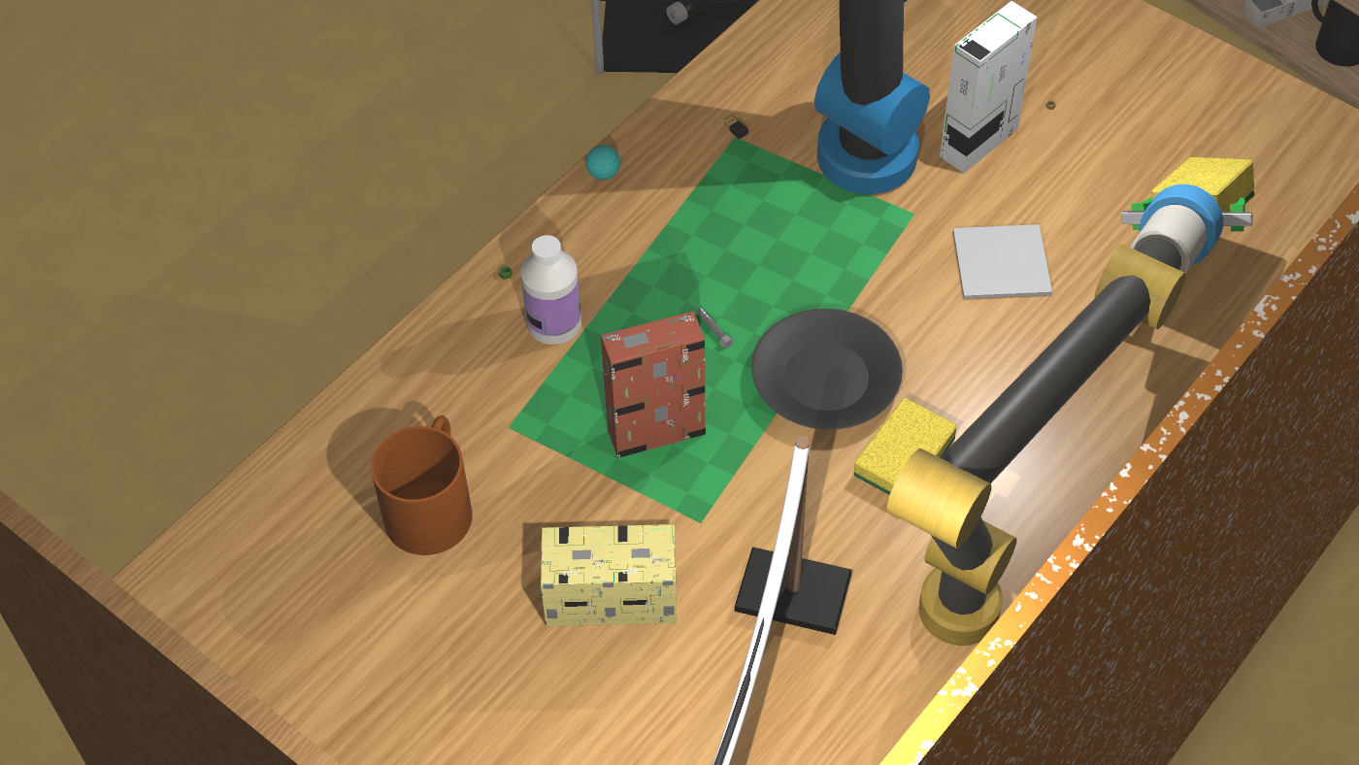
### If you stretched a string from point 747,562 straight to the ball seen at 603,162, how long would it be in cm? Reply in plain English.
Roughly 54 cm.

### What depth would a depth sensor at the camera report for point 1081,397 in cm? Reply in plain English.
Estimated at 217 cm.

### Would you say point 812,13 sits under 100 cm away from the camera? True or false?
False.

